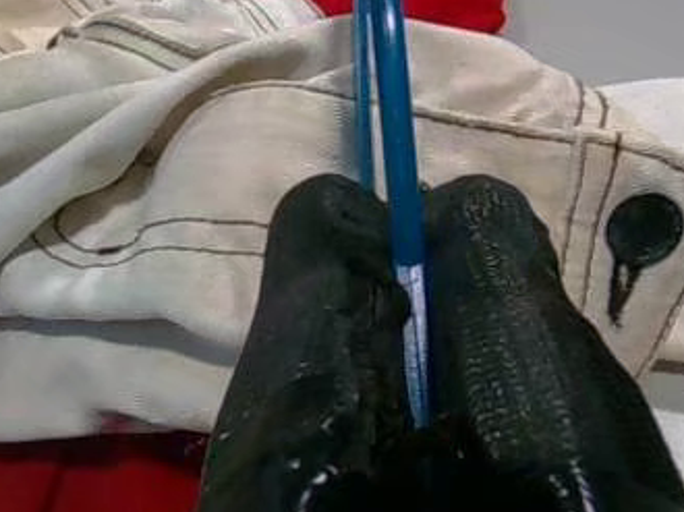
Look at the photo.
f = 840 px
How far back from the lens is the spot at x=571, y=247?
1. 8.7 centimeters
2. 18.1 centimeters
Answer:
2
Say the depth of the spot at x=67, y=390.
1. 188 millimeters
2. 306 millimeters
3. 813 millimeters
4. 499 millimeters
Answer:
1
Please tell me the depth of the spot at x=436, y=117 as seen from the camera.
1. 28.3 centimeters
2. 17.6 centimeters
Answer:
2
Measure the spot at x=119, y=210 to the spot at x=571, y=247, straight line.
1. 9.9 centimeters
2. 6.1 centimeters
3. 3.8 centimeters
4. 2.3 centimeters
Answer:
1
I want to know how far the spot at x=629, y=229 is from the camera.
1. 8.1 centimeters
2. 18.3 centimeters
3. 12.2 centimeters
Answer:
2
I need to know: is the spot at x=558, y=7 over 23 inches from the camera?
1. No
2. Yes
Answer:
1
